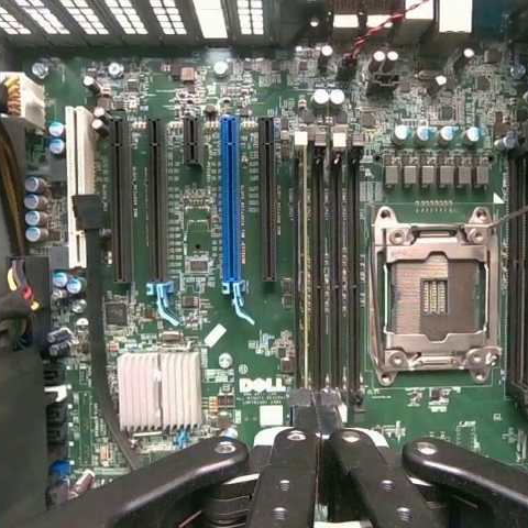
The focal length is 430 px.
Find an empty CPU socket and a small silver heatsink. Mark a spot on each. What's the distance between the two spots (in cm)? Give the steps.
Empty CPU socket: pixel (432, 290), depth: about 25.2 cm
Small silver heatsink: pixel (160, 389), depth: about 24.3 cm
Offset across the image: about 16.6 cm
Depth offset = 25.2 - 24.3 = 0.9 cm
Straight-line distance = sqrt(offset across the image^2 + depth offset^2) = sqrt(16.6^2 + 0.9^2) = 16.6 cm
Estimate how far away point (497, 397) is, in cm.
25.8
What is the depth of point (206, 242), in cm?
24.9
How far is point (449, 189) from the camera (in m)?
0.25
